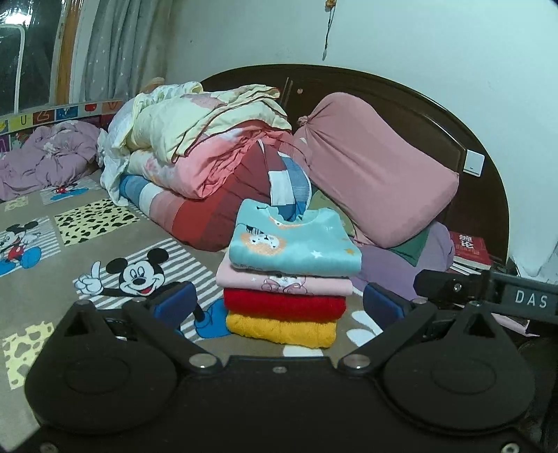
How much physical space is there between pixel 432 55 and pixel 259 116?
70.0 cm

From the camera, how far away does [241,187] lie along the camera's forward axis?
661mm

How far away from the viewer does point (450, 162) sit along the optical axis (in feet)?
2.325

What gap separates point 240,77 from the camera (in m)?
1.155

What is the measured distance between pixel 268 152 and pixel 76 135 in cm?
117.2

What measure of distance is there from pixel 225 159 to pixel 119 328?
646 mm

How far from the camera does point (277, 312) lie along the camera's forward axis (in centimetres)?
38.8

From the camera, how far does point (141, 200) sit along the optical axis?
0.752 meters

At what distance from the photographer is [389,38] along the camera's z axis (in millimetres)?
757

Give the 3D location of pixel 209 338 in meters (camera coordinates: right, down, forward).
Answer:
(-0.120, 0.193, 0.401)

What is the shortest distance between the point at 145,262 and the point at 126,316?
0.557 meters

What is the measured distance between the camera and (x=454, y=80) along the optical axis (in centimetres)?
67.9

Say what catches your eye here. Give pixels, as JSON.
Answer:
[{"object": "bed", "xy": [42, 289]}]

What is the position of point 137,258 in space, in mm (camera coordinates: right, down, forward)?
(-354, 82, 570)

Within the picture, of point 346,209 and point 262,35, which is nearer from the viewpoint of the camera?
point 346,209

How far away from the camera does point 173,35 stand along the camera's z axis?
1400mm

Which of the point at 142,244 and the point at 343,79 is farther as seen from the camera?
the point at 343,79

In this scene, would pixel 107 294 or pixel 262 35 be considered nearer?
pixel 107 294
